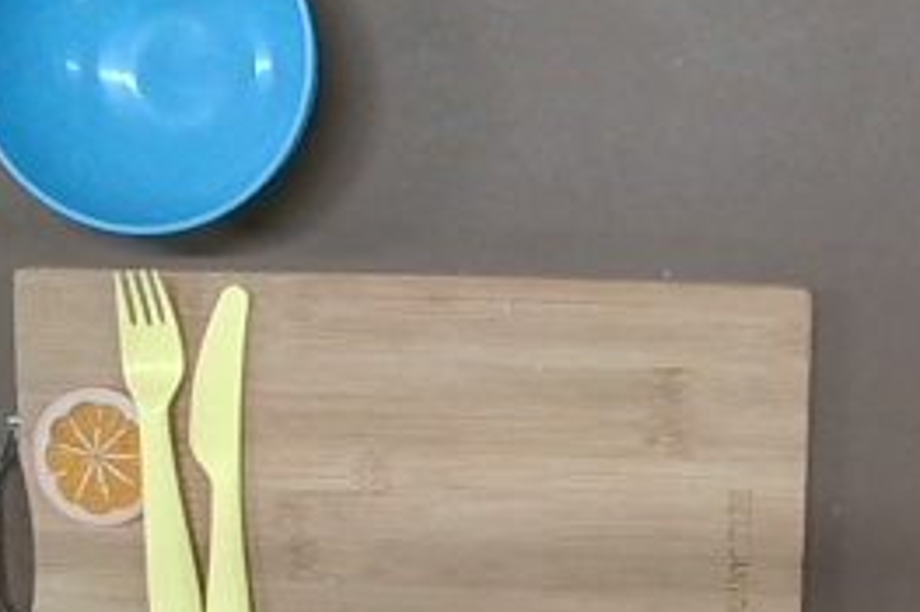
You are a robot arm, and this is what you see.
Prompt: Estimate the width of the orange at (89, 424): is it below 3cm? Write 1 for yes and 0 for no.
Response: 0

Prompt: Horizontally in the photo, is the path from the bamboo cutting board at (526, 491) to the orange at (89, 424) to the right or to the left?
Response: left

